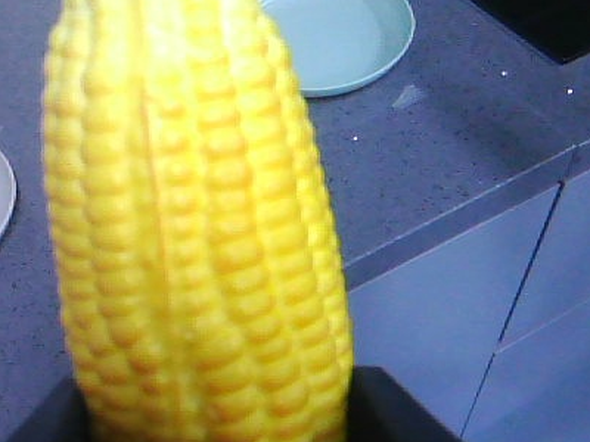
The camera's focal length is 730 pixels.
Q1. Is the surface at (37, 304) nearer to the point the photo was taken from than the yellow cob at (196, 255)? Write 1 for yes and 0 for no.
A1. 0

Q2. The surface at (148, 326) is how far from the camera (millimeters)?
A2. 94 millimeters

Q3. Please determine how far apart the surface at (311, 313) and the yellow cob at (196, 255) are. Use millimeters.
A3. 19 millimeters

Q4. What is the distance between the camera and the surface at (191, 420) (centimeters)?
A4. 9.6 centimeters

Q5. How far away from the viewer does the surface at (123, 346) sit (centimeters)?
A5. 9.5 centimeters

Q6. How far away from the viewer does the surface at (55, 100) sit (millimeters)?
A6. 95 millimeters

